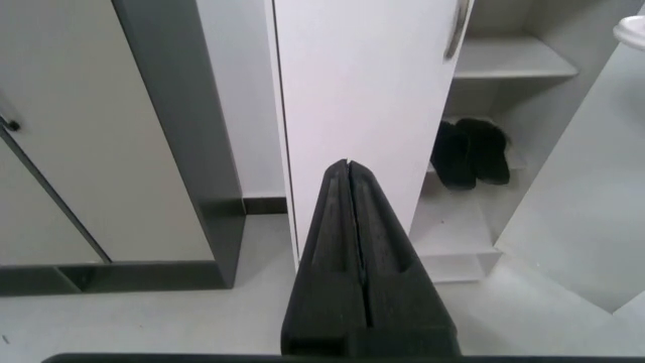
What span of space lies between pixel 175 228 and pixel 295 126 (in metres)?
0.345

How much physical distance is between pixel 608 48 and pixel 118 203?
0.816 metres

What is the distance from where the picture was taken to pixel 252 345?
0.775 metres

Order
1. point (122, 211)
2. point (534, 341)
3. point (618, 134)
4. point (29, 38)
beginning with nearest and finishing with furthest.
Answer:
point (29, 38) → point (618, 134) → point (122, 211) → point (534, 341)

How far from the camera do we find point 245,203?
1.006 m

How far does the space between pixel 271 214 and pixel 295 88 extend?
0.630 metres

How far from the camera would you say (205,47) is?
671 millimetres

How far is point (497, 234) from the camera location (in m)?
0.753

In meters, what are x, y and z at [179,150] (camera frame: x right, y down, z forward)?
(-0.232, -0.061, 0.552)

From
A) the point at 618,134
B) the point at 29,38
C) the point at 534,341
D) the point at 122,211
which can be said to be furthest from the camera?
the point at 534,341

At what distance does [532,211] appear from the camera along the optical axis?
65.3cm

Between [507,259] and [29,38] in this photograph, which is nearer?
[29,38]

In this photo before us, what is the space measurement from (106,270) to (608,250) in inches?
43.26

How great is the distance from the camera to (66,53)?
41.7cm

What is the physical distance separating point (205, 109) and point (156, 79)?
199 millimetres

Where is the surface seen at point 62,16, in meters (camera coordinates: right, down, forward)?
(-0.298, -0.198, 0.386)

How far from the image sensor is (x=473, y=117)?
804 mm

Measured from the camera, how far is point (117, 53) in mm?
416

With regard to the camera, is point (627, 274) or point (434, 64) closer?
point (434, 64)

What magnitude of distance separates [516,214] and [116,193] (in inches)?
30.36

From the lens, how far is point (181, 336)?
0.788 m

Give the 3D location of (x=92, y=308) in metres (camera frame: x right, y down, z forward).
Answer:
(-0.570, 0.302, 0.834)

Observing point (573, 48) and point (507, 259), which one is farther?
point (507, 259)
